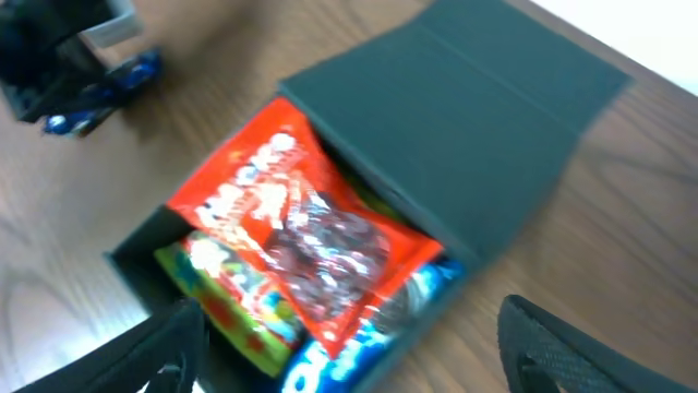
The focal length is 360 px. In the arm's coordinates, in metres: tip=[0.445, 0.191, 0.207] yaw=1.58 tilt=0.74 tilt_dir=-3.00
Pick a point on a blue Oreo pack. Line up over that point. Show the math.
Blue Oreo pack: pixel (319, 374)
Where the gripper would land: (374, 312)
Offset right in the image ≈ -0.040 m
Offset up in the image ≈ -0.044 m
Image right, in the arm's axes = (cos(yaw), sin(yaw)) = (cos(1.58), sin(1.58)) = (-0.009, 1.000)
Image up, in the arm's axes = (-sin(yaw), cos(yaw)) = (-1.000, -0.009)
Move = offset right × image right + offset up × image up = -0.040 × (-0.009, 1.000) + (-0.044) × (-1.000, -0.009) = (0.044, -0.040) m
Goal = tip + move = (0.445, 0.191) + (0.044, -0.040) = (0.489, 0.151) m
Distance to move = √(0.044² + (-0.040)²) = 0.059 m
Lined up before the move (within 0.02 m)? 0.059 ≥ 0.02, so no
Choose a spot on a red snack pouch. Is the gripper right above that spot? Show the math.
Red snack pouch: pixel (267, 197)
Where the gripper would land: (374, 312)
Offset right in the image ≈ -0.072 m
Offset up in the image ≈ 0.077 m
Image right, in the arm's axes = (cos(yaw), sin(yaw)) = (cos(1.58), sin(1.58)) = (-0.009, 1.000)
Image up, in the arm's axes = (-sin(yaw), cos(yaw)) = (-1.000, -0.009)
Move = offset right × image right + offset up × image up = -0.072 × (-0.009, 1.000) + 0.077 × (-1.000, -0.009) = (-0.076, -0.073) m
Goal = tip + move = (0.445, 0.191) + (-0.076, -0.073) = (0.369, 0.118) m
Distance to move = √((-0.076)² + (-0.073)²) = 0.105 m
Lined up (within 0.02 m)? 0.105 ≥ 0.02, so no
